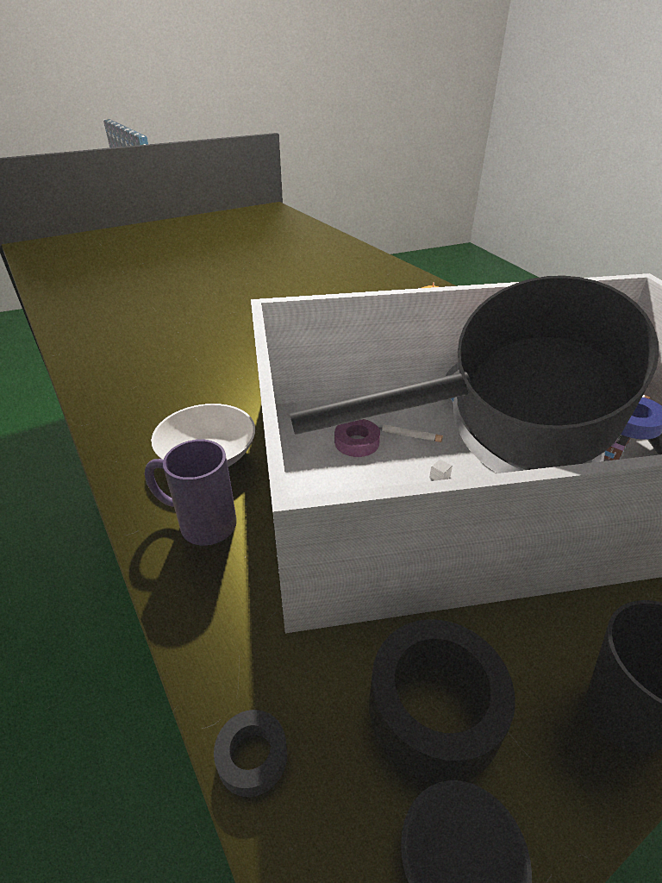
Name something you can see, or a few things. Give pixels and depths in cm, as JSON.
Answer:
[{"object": "mug", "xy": [199, 494], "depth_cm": 53.0}]

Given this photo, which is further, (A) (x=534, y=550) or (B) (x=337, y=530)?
(A) (x=534, y=550)

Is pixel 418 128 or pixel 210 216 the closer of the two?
pixel 210 216

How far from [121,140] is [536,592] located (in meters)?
2.636

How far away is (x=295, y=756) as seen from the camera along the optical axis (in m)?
0.411

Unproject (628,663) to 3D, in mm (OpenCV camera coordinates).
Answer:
(260, 194, 445)

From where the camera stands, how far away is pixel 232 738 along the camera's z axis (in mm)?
403

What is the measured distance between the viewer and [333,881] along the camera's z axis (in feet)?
1.149

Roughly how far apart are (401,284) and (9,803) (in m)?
1.505

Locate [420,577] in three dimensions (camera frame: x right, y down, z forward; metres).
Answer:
(0.083, 0.126, 0.473)

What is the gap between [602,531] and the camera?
1.561ft

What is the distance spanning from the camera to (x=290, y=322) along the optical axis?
71.2cm

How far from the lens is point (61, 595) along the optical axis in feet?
5.306

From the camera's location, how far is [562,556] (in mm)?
491

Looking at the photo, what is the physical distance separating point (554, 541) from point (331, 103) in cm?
364.0

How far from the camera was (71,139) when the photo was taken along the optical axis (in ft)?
9.476

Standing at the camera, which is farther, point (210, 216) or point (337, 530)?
point (210, 216)

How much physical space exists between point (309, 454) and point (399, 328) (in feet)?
0.752
